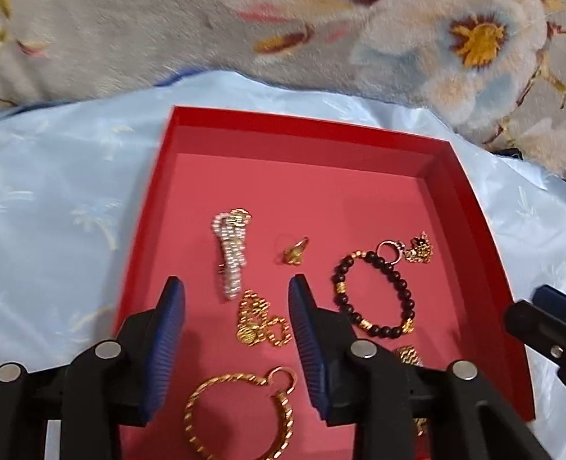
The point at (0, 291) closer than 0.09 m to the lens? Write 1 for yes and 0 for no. 0
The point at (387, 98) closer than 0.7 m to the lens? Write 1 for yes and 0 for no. 1
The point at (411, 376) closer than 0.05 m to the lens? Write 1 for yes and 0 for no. 0
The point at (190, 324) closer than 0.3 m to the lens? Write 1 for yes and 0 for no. 1
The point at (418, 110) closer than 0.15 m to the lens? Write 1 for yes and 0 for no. 0
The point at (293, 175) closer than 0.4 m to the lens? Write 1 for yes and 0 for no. 1
